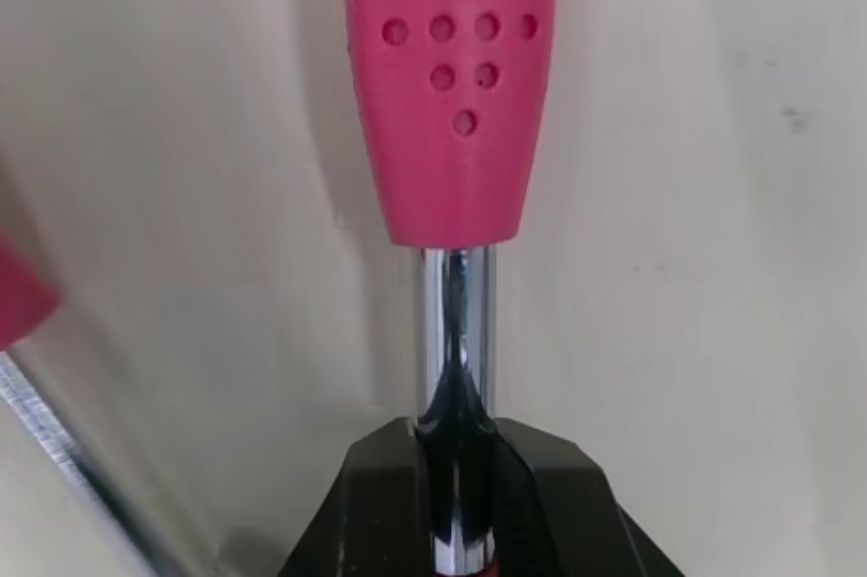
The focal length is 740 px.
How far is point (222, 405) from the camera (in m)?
0.099
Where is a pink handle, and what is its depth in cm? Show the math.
Location: (450, 0)
Opposite edges: (358, 86), (544, 86)
Size in the image = 544 - 358 = 186 px
Real size ~ 1.9 cm
Depth = focal length * real size / size in the image = 740 * 1.9 / 186 = 7.6 cm
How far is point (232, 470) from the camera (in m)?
0.102
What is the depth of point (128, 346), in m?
0.095
